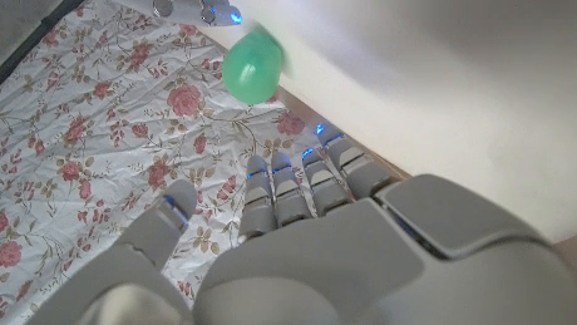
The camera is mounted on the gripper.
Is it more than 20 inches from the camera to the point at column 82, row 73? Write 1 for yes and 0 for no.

1

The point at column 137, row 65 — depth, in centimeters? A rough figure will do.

~73 centimeters

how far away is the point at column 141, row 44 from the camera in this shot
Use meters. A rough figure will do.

~0.74 meters

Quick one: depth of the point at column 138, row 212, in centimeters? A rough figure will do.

~62 centimeters

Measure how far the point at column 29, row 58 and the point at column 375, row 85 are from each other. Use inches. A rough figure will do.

~42 inches

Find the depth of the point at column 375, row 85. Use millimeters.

~224 millimeters

